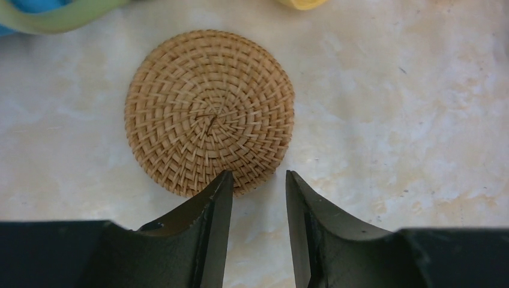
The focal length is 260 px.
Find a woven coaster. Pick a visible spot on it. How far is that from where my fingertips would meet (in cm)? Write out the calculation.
Where the fingertips would meet: at (258, 177), depth: about 14.9 cm
Woven coaster: at (210, 111), depth: about 15.2 cm
Ahead = object depth - fingertip depth = 15.2 - 14.9 = 0.3 cm
Right of the fingertips: about -2.8 cm
Down from the fingertips: about -3.8 cm
Total distance = sqrt(ahead^2 + right^2 + down^2) = sqrt(0.3^2 + (-2.8)^2 + (-3.8)^2) = 4.7 cm
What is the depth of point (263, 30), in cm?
16.3
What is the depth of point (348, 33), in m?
0.17
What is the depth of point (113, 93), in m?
0.15
